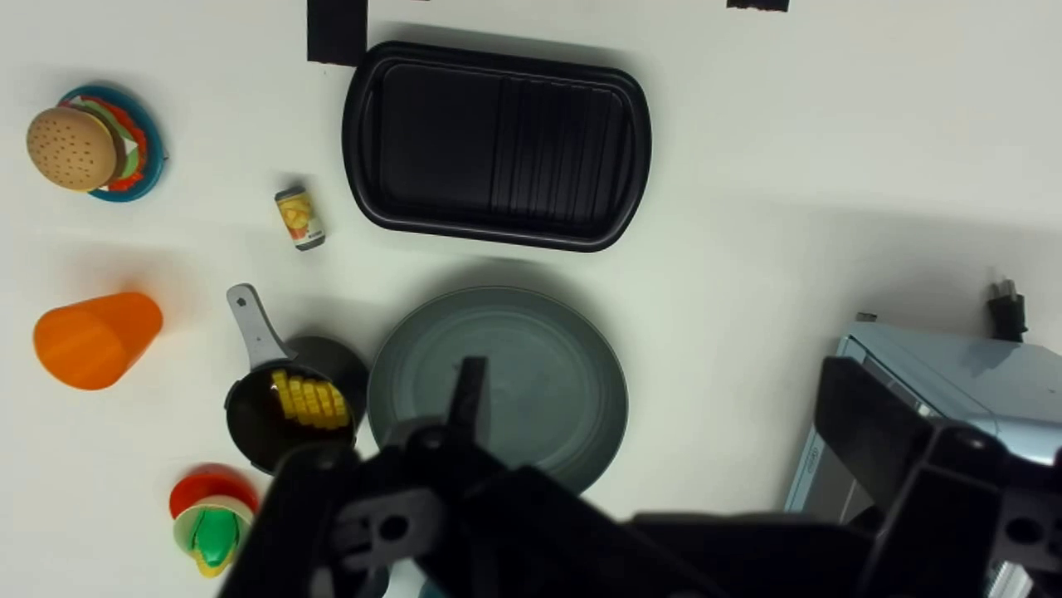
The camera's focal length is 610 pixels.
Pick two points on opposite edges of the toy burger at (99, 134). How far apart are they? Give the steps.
True size ≈ 9.4 cm
Opposite edges: (82, 191), (113, 89)
Size in the image = √((113 − 82)² + (191 − 89)²) = 107 px
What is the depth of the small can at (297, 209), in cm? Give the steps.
True size ≈ 5.7 cm
Opposite edges: (288, 186), (313, 248)
Size in the image = √((313 − 288)² + (248 − 186)²) = 67 px
Depth = focal length × true size / size in the image = 610 × 5.7 / 67 = 51.9 cm
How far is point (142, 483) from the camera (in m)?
0.66
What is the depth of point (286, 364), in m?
0.52
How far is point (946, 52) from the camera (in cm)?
49.6
